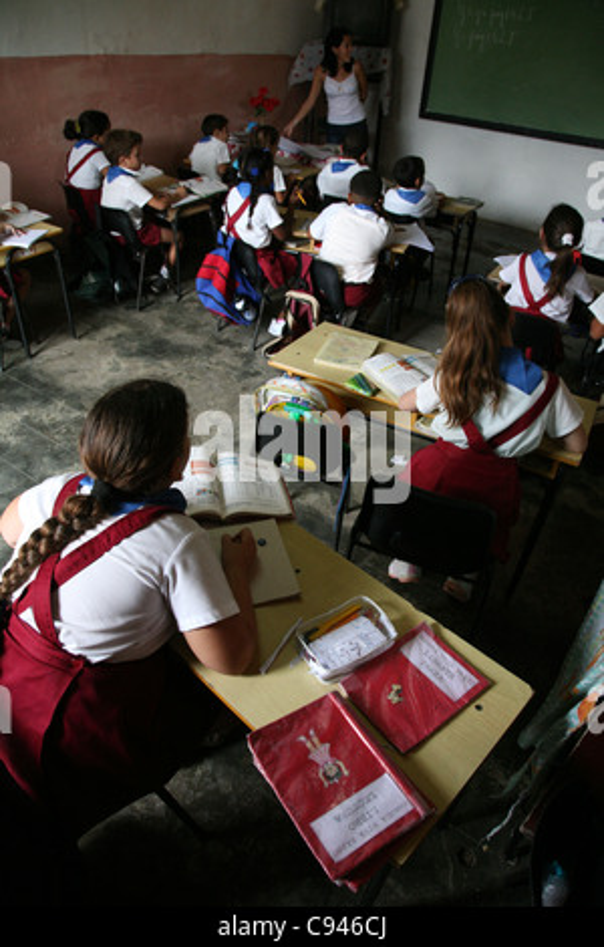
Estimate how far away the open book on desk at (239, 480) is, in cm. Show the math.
Opposite edges: (174, 486), (288, 495)
Actual size ~ 32.7 cm
Size in the image = sqrt((288 - 174)**2 + (495 - 486)**2) = 114 px
Focal length ~ 600 px
Distance from the camera = focal length * actual size / size in the image = 600 * 32.7 / 114 = 172.1 cm
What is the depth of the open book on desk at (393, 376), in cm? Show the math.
Opposite edges: (360, 371), (434, 371)
Actual size ~ 29.2 cm
Size in the image = 434 - 360 = 74 px
Distance from the camera = focal length * actual size / size in the image = 600 * 29.2 / 74 = 236.8 cm
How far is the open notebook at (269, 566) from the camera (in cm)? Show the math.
Opposite edges: (240, 523), (271, 604)
Actual size ~ 21.8 cm
Size in the image = sqrt((271 - 240)**2 + (604 - 523)**2) = 87 px
Distance from the camera = focal length * actual size / size in the image = 600 * 21.8 / 87 = 150.3 cm
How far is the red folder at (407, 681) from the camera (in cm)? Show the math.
Opposite edges: (371, 725), (457, 652)
Actual size ~ 24.2 cm
Size in the image = sqrt((457 - 371)**2 + (725 - 652)**2) = 113 px
Distance from the camera = focal length * actual size / size in the image = 600 * 24.2 / 113 = 128.5 cm
